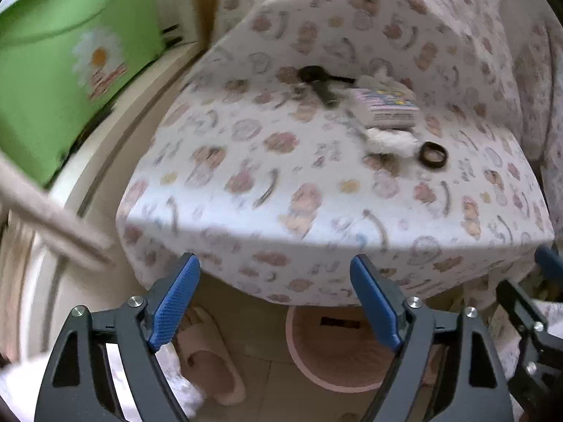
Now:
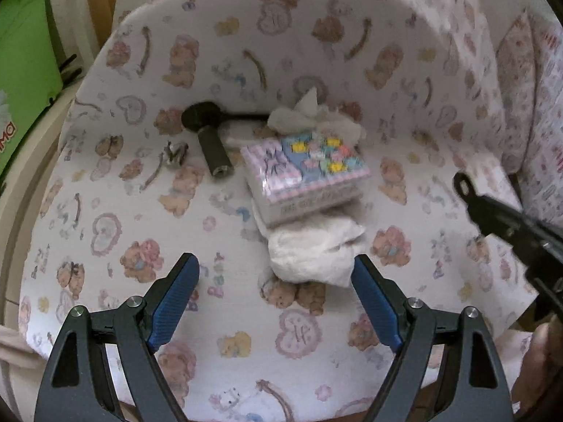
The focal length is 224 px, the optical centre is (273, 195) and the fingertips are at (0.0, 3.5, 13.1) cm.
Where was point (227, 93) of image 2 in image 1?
[330, 62]
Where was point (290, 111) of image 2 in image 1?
[370, 77]
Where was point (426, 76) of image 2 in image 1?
[453, 65]
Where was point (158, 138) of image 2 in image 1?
[278, 84]
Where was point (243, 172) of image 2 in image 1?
[343, 106]
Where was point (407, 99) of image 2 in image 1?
[442, 80]
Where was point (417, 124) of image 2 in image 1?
[450, 99]
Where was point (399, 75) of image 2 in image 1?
[436, 62]
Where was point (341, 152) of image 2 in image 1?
[402, 97]
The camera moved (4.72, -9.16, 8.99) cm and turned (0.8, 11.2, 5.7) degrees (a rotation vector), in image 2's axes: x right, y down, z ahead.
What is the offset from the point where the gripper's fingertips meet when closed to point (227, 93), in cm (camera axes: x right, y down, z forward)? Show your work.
Match in image 1: (330, 62)
Lens distortion: too large to triangulate
Estimated depth ~ 17.6 cm
Right of the camera ~ -3.9 cm
Down from the camera ~ -8.8 cm
From the fingertips = (right, down, depth) - fingertips = (-3.9, -8.8, 17.6) - (0.0, 3.5, 13.1) = (-3.9, -12.3, 4.5) cm
Between the fingers? no
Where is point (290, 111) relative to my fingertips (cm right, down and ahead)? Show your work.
Match in image 1: (370, 77)
Lens distortion: too large to triangulate
Estimated depth ~ 17.7 cm
Right of the camera ~ 1.4 cm
Down from the camera ~ -7.1 cm
From the fingertips = (right, down, depth) - fingertips = (1.4, -7.1, 17.7) - (0.0, 3.5, 13.1) = (1.4, -10.6, 4.6) cm
Between the fingers? no
